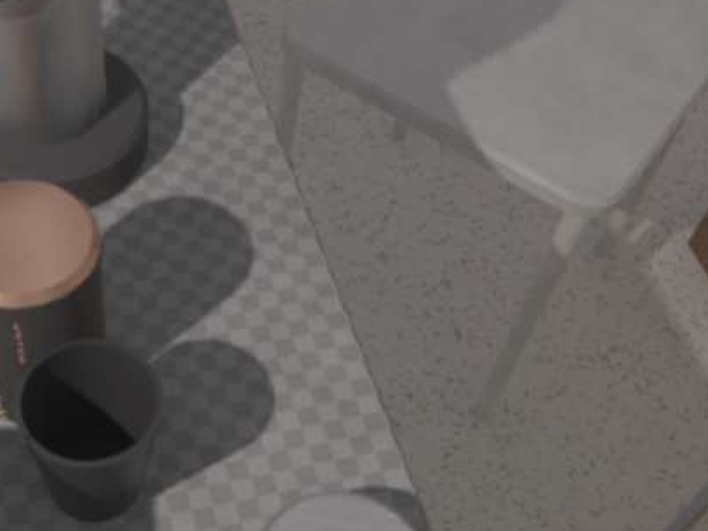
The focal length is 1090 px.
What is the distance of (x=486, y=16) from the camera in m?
1.360

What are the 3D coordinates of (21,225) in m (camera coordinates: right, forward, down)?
(-0.149, 0.480, -0.018)

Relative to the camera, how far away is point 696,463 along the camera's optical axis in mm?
1560

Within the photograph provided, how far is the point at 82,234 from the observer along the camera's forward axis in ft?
1.582

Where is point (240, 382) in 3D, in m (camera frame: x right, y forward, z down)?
(-0.060, 0.576, 0.062)

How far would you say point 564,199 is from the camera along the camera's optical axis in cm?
119.9

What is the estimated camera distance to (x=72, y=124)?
1.997 feet

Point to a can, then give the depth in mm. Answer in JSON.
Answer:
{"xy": [20, 281], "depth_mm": 461}

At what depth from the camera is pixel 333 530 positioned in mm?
494

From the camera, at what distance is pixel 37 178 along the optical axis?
0.598 meters

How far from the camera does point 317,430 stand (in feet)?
1.854
